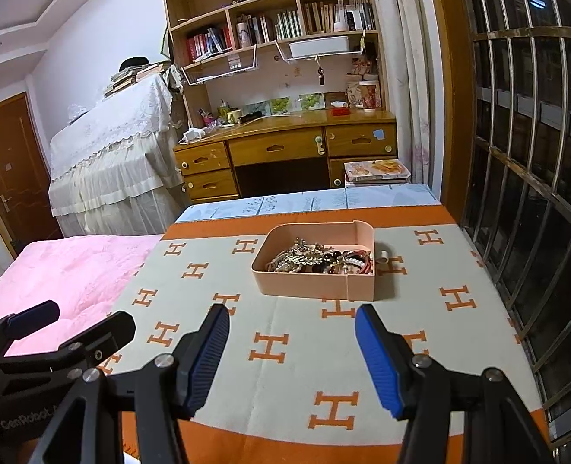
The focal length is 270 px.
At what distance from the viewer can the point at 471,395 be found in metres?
0.057

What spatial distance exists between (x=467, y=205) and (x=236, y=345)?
1023 mm

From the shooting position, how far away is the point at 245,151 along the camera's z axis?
1.287m

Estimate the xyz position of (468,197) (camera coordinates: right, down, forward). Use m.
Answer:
(0.732, -0.146, 0.871)

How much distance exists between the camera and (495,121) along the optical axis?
1.926 feet

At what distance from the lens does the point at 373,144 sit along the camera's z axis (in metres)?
1.133

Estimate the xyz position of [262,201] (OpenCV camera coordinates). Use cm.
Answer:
(-5.9, -7.9, 67.4)

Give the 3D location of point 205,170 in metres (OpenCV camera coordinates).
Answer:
(-0.442, -0.340, 1.385)

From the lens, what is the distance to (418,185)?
0.601m

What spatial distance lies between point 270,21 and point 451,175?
133.7 cm

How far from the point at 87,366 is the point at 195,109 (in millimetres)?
1726

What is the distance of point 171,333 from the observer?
35.2 centimetres

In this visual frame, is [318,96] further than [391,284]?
Yes

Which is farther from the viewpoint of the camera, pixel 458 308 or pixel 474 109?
pixel 474 109

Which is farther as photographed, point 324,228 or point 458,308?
point 324,228

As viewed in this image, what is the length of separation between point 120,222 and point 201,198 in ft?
2.137

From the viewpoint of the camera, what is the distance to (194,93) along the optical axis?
1.475 metres

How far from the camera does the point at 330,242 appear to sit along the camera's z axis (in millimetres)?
458

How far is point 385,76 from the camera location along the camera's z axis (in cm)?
113.2

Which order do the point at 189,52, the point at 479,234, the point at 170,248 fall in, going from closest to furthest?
1. the point at 170,248
2. the point at 479,234
3. the point at 189,52

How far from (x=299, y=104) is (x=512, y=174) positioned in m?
1.364

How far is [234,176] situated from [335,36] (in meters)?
0.936

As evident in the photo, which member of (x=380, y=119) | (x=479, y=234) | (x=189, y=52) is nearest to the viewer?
(x=479, y=234)
